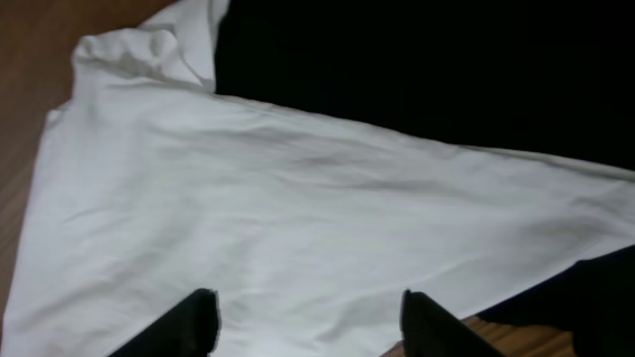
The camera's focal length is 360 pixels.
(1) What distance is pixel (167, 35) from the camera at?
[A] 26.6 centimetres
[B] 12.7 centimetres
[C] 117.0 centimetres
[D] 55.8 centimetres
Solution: A
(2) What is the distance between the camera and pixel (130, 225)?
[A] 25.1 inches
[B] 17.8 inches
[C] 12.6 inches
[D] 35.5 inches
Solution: C
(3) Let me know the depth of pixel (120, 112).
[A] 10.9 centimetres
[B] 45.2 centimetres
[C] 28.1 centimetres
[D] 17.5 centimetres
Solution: C
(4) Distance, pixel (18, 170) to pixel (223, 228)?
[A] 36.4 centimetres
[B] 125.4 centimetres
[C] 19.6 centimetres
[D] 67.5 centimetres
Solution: C
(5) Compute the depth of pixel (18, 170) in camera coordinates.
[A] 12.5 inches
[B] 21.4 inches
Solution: A
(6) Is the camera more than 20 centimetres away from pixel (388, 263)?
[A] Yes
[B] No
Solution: A
